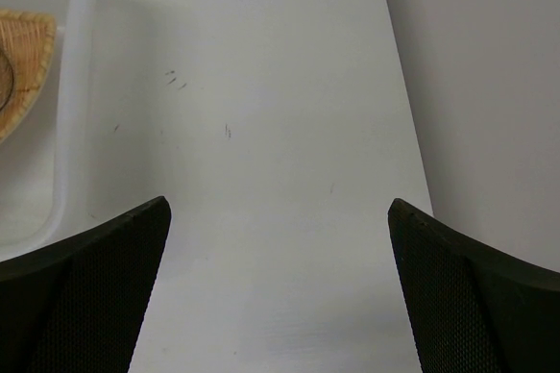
Q1. What forward advance puts the fingertips level with the tan woven-look rounded-triangle plate at (13, 39)?
A. 9.8 in B. 17.0 in
A1. A

Q2. To center the gripper on the tan woven-look rounded-triangle plate at (13, 39), go left or right?
A. left B. right
A2. A

